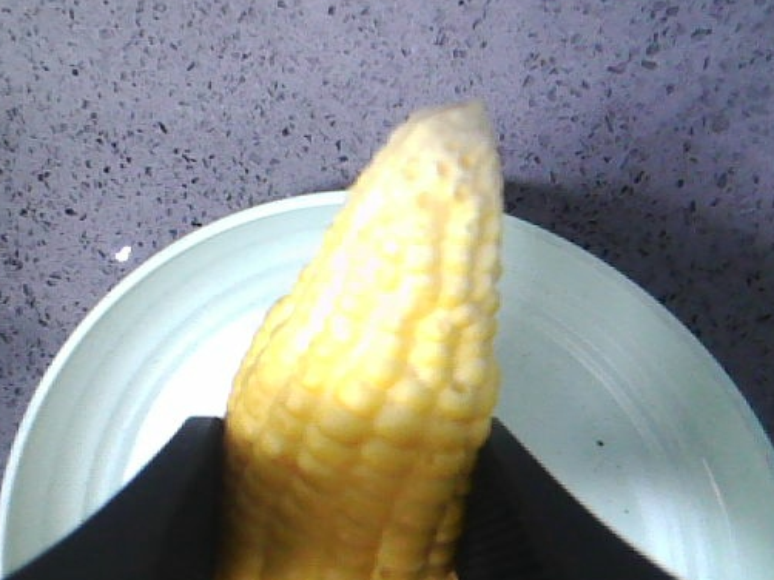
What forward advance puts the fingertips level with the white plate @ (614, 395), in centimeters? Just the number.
5.5

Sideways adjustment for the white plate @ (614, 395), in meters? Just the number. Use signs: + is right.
+0.062

